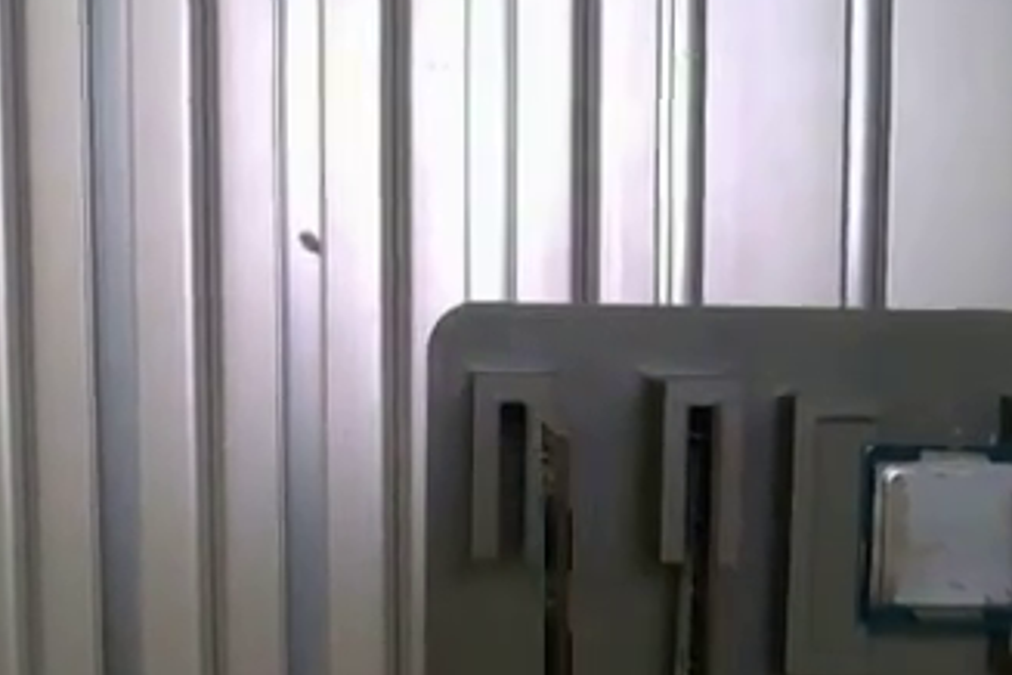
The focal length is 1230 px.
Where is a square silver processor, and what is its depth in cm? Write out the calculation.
Location: (951, 509)
Edge pixels: (947, 611), (957, 453)
Span in the image = √((957 - 947)² + (611 - 453)²) = 158 px
True span ≈ 3.2 cm
Depth = focal length · true span / span in the image = 1230 · 3.2 / 158 = 24.9 cm
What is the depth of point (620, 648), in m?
0.26
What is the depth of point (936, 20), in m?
0.25
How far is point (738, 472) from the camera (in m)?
0.24
